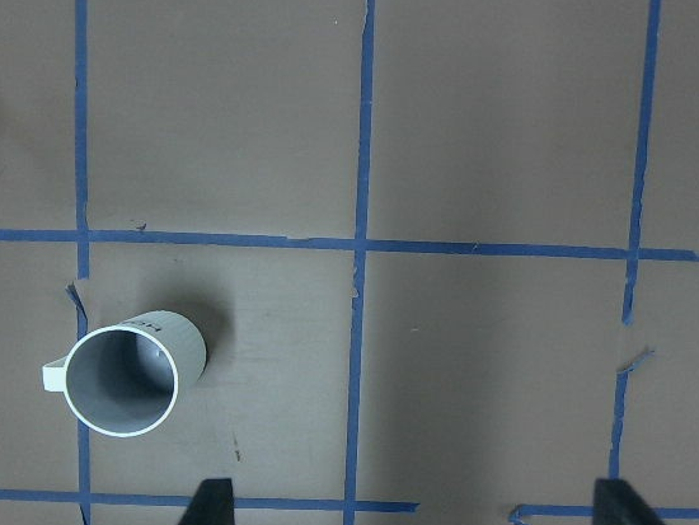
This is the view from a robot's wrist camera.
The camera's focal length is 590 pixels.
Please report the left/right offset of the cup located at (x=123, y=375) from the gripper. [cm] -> Something like 22.2 cm to the left.
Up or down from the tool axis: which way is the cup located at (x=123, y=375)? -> Move the gripper down.
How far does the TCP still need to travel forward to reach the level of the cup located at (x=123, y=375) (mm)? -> 350 mm in the pointing direction.
